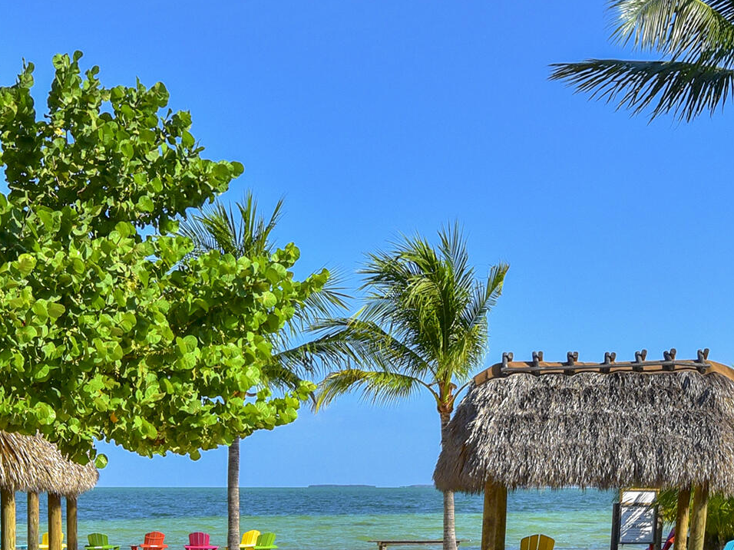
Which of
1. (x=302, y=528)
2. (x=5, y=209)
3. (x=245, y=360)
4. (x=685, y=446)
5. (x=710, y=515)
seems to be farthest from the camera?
(x=302, y=528)

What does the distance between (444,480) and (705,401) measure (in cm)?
358

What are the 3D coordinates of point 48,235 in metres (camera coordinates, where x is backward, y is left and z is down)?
(-7.40, 2.12, -0.27)

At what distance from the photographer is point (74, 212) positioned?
24.8ft

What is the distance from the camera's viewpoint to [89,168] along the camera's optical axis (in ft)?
29.8

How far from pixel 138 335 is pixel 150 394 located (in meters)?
0.49

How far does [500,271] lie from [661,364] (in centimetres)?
836

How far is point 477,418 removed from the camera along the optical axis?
48.5 ft

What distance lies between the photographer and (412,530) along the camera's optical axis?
60.0 metres

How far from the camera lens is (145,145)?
9.10m

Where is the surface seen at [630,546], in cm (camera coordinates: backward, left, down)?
(-3182, -729, 755)

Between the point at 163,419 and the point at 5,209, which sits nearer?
the point at 5,209

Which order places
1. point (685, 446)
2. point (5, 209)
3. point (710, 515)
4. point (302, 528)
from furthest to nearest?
point (302, 528), point (710, 515), point (685, 446), point (5, 209)

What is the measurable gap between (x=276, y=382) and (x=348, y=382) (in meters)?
1.49

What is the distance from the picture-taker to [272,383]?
23270 mm

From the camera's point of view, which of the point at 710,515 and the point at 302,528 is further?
the point at 302,528

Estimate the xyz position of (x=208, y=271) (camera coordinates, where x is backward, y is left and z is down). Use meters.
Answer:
(-7.91, 1.12, -0.03)

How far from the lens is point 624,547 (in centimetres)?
3187

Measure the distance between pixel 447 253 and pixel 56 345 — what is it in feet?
55.6

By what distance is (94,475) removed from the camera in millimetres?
15687

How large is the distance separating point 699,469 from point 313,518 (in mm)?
63573

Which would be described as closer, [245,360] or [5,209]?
[5,209]

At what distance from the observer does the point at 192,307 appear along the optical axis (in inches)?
318
